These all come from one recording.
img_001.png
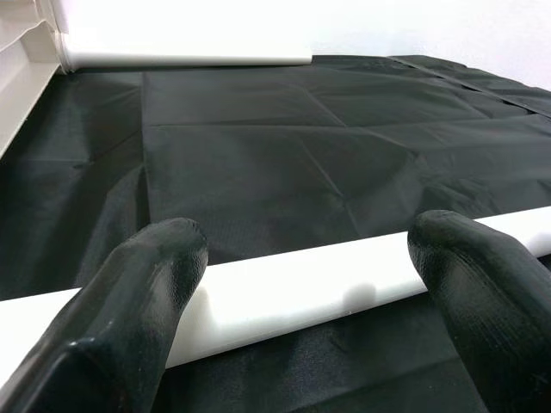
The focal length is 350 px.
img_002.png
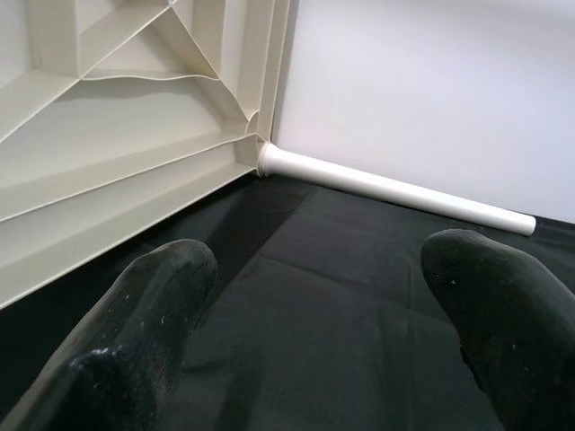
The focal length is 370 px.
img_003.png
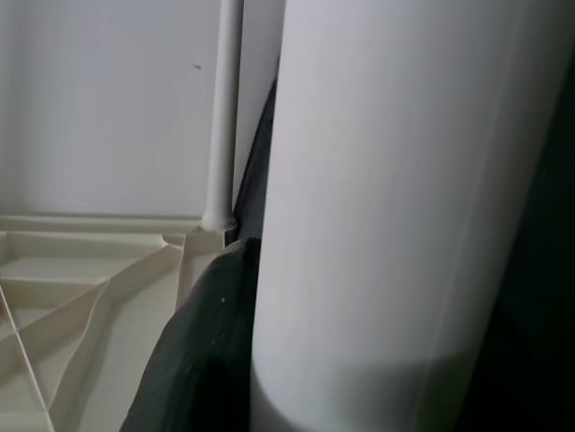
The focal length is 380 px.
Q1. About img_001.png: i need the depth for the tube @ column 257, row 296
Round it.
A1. 14 centimeters

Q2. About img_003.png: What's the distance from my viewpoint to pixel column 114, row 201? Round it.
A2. 50 centimeters

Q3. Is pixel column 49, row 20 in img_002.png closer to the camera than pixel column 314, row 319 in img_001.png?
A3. no

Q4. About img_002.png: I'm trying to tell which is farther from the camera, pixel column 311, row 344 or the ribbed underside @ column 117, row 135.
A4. the ribbed underside @ column 117, row 135

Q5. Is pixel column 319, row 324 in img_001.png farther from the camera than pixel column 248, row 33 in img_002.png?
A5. no

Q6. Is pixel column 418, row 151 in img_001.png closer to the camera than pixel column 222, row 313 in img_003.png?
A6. no

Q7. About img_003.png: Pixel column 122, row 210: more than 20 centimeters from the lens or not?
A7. yes

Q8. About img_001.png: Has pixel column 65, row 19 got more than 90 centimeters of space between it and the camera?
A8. no

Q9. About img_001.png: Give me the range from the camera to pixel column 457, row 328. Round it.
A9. 8 centimeters

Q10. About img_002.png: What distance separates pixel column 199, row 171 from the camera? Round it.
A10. 40 centimeters

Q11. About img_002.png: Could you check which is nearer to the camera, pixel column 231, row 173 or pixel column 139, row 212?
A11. pixel column 139, row 212

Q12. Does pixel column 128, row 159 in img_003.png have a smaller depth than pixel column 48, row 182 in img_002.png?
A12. no

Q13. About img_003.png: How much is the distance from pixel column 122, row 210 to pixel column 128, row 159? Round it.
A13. 7 centimeters

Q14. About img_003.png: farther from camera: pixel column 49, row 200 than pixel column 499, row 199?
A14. yes

